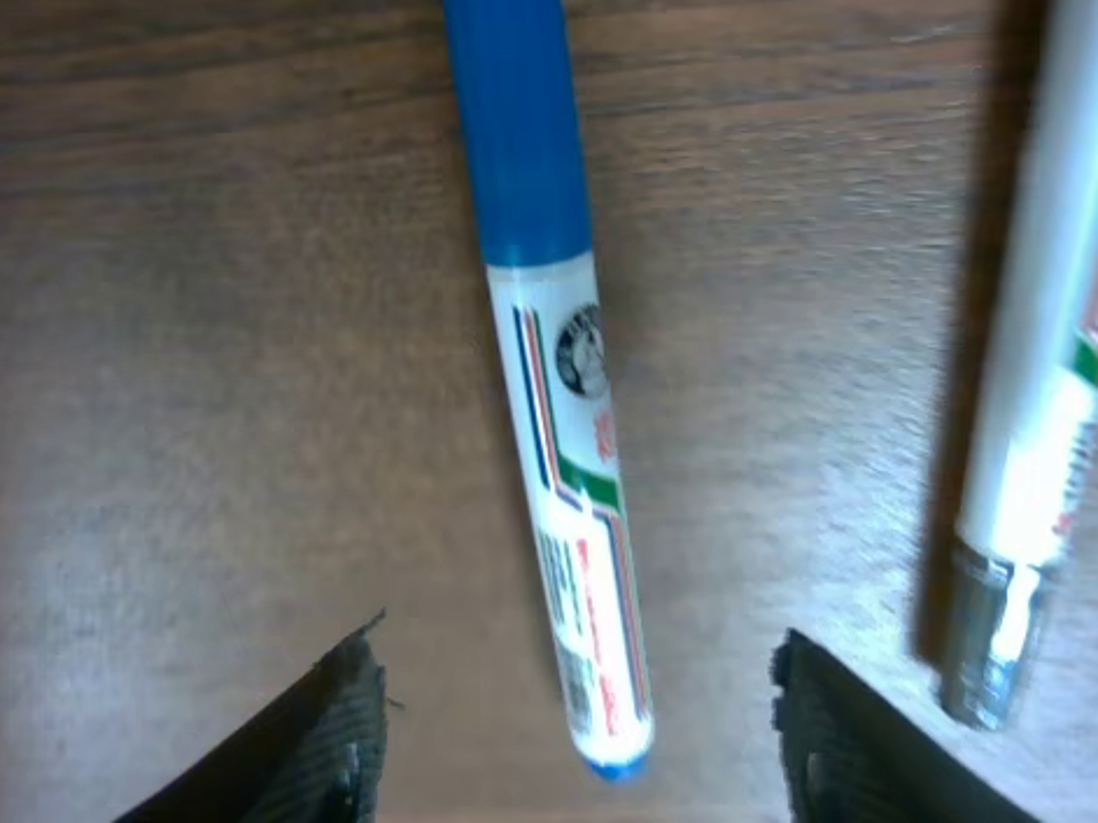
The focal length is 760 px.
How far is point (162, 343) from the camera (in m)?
0.119
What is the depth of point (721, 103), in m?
0.106
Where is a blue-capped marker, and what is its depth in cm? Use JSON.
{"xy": [507, 22], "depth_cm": 8.8}
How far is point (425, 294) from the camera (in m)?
0.117
